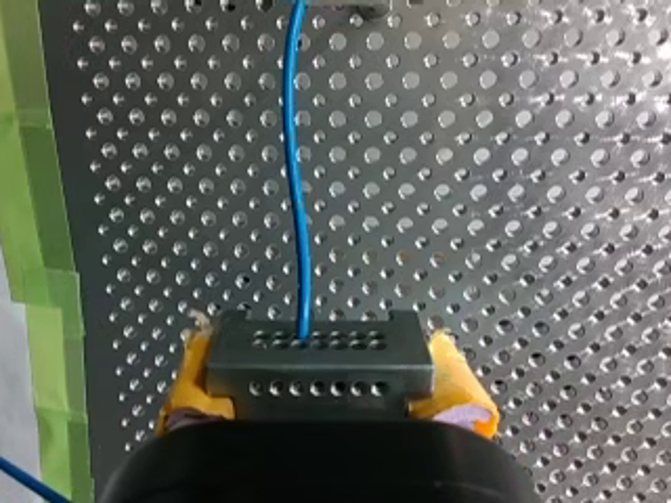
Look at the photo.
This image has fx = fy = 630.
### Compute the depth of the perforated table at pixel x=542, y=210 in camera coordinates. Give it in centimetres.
About 35.8 cm from the camera.

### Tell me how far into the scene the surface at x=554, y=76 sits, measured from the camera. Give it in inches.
The camera is 13.2 in from the surface at x=554, y=76.

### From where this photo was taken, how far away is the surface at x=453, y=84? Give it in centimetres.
Estimated at 34.4 cm.

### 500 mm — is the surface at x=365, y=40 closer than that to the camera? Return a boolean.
True

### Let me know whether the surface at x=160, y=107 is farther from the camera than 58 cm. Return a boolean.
False

